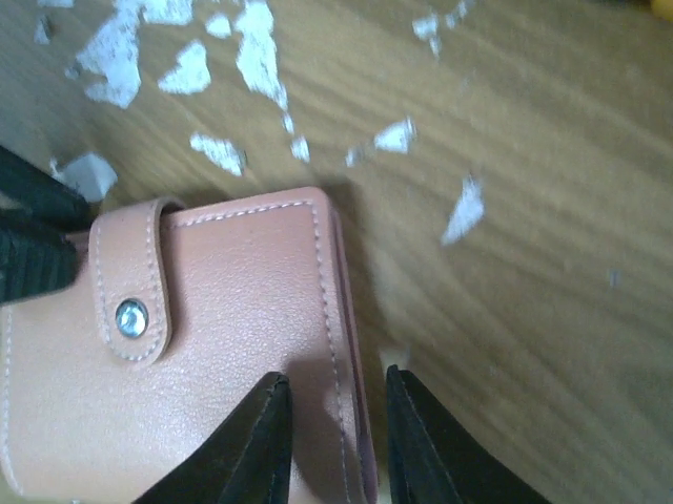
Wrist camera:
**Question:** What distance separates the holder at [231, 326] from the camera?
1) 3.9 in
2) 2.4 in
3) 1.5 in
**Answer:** 1

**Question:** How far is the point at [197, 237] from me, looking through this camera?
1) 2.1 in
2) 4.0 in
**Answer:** 2

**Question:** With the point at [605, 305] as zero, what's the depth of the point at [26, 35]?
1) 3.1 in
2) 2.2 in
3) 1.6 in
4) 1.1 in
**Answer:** 2

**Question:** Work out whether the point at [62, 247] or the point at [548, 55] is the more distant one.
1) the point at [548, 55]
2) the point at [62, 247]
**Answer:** 2

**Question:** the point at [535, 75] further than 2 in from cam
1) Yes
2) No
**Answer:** 1

